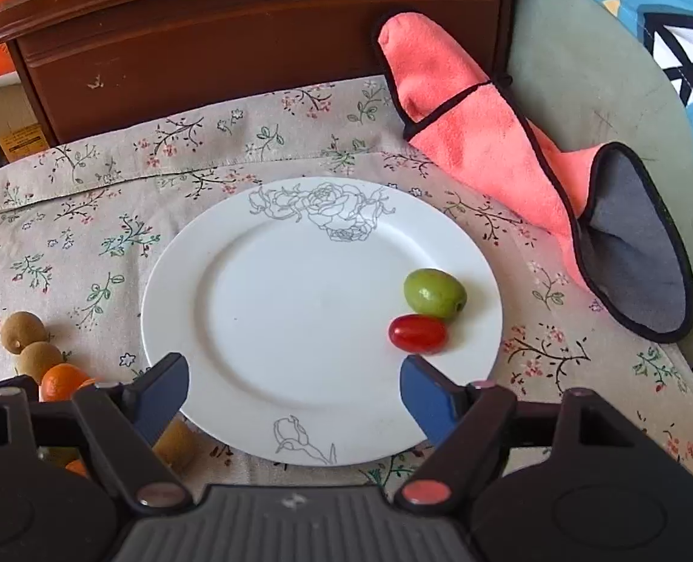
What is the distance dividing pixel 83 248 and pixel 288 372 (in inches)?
7.53

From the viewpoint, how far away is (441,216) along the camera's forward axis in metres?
0.300

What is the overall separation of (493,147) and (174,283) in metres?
0.259

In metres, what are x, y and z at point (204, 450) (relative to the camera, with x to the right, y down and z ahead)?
(-0.068, 0.085, 0.204)

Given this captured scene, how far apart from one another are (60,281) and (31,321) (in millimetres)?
49

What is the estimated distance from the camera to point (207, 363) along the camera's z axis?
8.93 inches

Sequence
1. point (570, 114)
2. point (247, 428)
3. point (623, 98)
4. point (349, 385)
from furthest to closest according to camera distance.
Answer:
point (570, 114) → point (623, 98) → point (349, 385) → point (247, 428)

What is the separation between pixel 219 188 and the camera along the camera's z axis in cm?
33.5

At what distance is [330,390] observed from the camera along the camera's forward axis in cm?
22.4

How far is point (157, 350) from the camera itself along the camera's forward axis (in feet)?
0.730

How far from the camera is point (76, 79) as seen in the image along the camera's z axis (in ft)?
1.018

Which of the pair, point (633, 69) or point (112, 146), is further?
point (112, 146)

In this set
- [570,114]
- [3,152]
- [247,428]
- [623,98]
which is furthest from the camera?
[3,152]

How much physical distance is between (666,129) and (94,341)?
0.389 metres

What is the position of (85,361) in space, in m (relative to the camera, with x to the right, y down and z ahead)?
(-0.154, 0.051, 0.234)

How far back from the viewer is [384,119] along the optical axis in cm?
37.8

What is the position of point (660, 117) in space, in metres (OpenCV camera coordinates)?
(0.211, -0.102, 0.230)

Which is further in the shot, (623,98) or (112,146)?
(112,146)

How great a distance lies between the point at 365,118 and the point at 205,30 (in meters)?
0.155

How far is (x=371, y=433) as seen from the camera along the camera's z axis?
201mm

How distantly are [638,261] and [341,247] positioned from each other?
20.7cm

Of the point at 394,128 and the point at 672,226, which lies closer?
the point at 672,226

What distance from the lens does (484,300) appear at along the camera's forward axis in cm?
25.4
